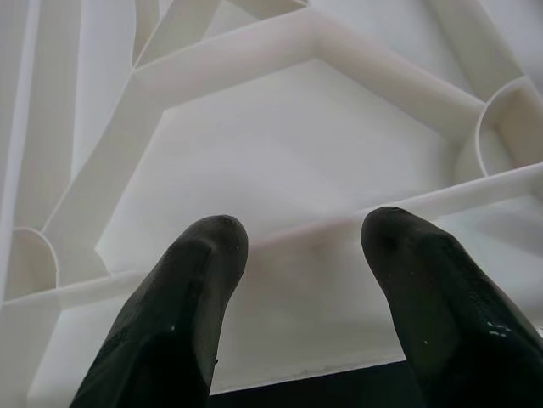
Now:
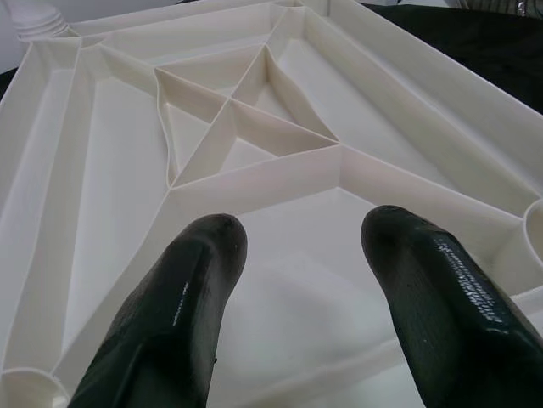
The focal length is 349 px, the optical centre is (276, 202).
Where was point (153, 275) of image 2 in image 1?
on the gripper
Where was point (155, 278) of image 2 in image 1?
on the gripper
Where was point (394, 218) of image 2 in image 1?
on the gripper
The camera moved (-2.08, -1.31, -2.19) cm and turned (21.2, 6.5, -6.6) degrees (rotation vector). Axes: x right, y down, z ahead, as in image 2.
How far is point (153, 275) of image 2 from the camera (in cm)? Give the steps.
In image 1: it moves with the camera, so can't triangulate
Depth ~ 6.6 cm
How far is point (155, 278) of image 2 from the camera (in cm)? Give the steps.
In image 1: it moves with the camera, so can't triangulate
Depth ~ 6.5 cm
